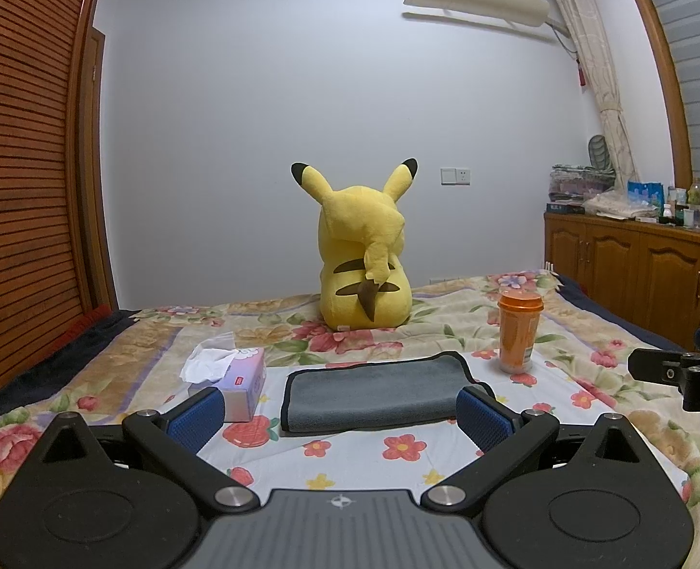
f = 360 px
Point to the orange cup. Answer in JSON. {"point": [518, 332]}
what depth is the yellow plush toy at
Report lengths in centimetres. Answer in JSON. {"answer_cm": 87.6}
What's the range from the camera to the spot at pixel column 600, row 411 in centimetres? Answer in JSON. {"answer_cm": 41.3}
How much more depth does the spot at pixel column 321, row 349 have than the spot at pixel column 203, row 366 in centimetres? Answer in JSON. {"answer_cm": 28.5}
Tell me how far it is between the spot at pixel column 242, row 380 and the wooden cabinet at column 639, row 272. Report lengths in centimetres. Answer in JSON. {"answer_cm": 160.5}
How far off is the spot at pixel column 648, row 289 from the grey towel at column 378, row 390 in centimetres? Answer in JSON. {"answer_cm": 138.7}
